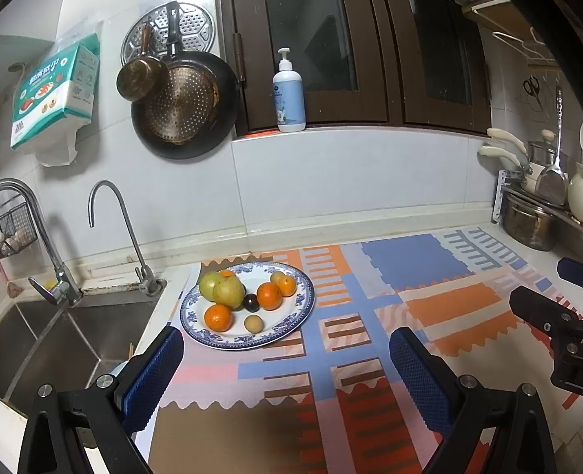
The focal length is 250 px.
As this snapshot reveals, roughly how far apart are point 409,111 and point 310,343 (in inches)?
23.00

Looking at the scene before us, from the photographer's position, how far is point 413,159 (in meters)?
0.52

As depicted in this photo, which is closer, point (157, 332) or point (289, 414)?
point (289, 414)

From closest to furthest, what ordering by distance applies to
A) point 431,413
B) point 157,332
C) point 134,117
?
1. point 431,413
2. point 157,332
3. point 134,117

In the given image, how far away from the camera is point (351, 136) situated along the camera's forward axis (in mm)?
489

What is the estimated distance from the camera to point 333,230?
55.5cm

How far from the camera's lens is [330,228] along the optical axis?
55.3 centimetres

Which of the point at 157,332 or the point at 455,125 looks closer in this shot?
the point at 157,332

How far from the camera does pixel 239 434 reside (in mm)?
192

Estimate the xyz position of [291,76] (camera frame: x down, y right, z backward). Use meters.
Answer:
(-0.322, 0.001, -0.430)

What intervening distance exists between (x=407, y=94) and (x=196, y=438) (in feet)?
2.52

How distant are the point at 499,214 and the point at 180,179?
85.7 cm

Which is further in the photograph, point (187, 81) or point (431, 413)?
point (187, 81)

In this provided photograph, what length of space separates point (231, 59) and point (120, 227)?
18.33 inches

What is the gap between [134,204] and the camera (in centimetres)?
48.9

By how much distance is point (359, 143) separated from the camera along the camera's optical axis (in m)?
0.50

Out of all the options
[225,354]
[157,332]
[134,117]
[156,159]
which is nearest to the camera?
[225,354]

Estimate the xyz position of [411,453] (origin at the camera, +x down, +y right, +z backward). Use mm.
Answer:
(200, 116, -148)

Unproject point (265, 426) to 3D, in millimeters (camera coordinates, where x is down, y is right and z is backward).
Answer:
(191, -26, -201)

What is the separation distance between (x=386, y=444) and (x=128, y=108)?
68.5cm

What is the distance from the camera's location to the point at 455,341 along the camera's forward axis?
0.26 metres

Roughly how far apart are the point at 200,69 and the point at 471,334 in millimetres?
610

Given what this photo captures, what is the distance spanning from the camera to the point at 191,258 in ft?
1.78
